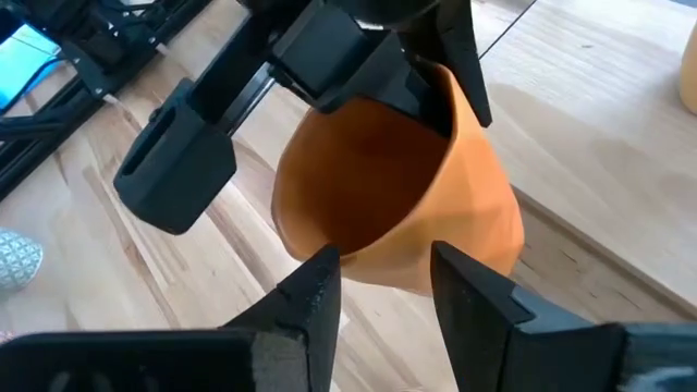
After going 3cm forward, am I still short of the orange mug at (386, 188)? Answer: Yes.
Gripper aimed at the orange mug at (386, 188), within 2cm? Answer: Yes.
